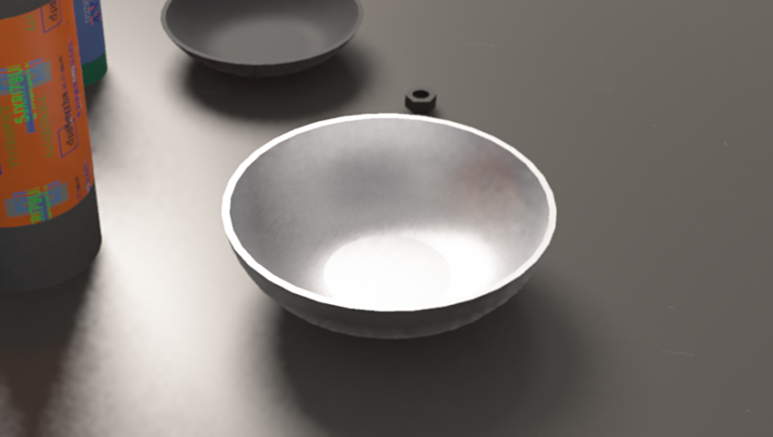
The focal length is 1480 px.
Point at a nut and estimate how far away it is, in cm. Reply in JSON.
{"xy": [420, 100], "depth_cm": 85.9}
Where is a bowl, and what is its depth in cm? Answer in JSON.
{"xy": [388, 223], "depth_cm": 76.9}
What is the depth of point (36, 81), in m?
0.666
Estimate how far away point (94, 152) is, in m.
0.827
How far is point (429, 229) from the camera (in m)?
0.765
